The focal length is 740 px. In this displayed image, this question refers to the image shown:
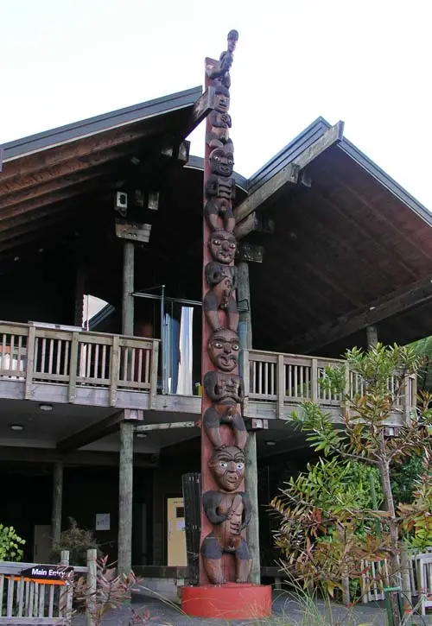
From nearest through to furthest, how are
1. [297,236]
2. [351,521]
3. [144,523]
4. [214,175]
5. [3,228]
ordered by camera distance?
1. [351,521]
2. [214,175]
3. [3,228]
4. [297,236]
5. [144,523]

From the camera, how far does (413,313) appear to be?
56.3 ft

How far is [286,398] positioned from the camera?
13.8m

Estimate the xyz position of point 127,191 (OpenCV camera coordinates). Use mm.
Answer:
(-1740, -2393, 14578)

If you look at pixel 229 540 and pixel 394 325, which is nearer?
pixel 229 540

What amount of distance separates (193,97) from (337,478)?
923 centimetres

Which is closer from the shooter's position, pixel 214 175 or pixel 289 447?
pixel 214 175

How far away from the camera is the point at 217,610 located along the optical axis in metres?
8.42

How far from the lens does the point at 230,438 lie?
9.66 meters

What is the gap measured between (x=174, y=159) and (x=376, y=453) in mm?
9546

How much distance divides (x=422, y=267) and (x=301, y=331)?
4.70 metres

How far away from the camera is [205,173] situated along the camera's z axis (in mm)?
11188

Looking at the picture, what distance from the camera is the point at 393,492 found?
15078 millimetres

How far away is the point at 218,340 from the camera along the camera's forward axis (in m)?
9.94

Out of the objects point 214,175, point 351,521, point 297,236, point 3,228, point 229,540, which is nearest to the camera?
point 351,521

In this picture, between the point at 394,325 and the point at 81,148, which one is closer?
the point at 81,148

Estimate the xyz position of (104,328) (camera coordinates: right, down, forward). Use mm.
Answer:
(-3259, 456, 21781)

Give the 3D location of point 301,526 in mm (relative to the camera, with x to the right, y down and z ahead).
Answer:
(590, 1478, 5141)

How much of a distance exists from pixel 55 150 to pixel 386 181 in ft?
20.4

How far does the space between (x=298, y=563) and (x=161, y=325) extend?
10.7 meters

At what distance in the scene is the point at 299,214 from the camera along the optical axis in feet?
52.1

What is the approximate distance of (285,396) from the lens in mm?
13852

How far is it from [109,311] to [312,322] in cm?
596
